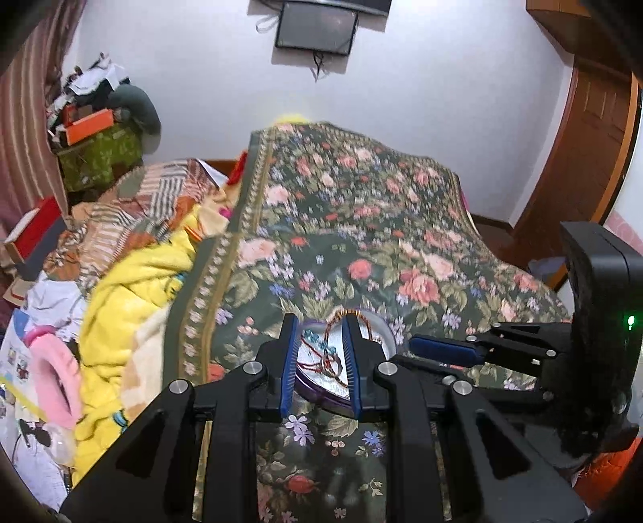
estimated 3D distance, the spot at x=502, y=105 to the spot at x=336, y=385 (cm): 204.1
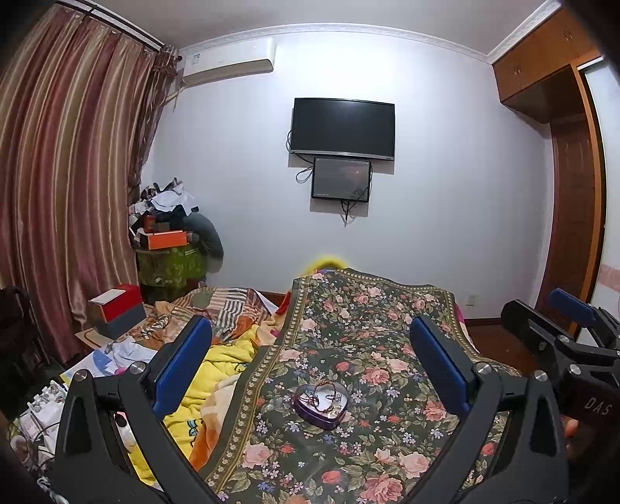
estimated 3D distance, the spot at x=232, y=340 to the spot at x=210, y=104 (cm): 182.5
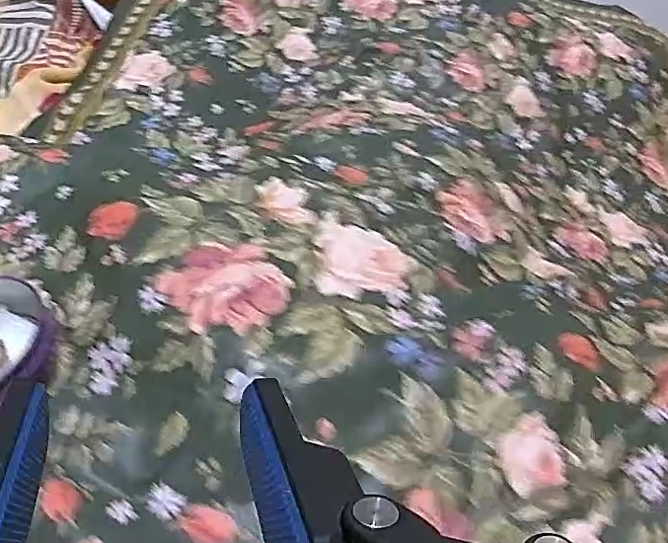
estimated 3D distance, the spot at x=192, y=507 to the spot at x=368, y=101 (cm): 41.8
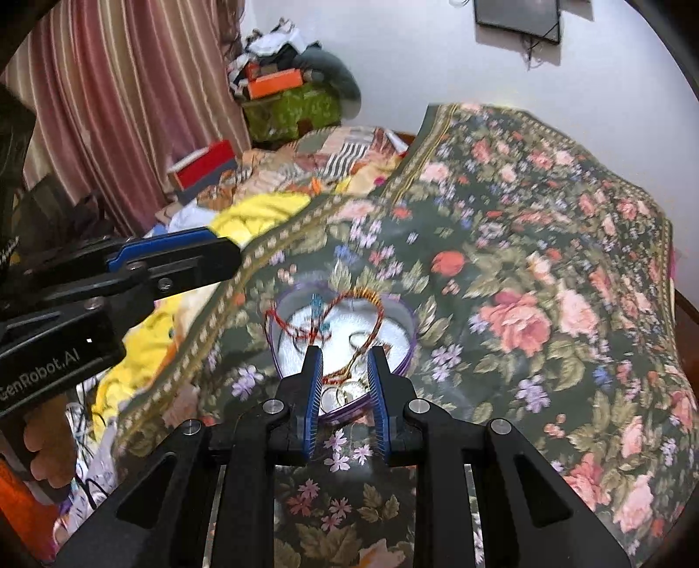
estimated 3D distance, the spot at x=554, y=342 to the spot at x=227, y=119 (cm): 177.9
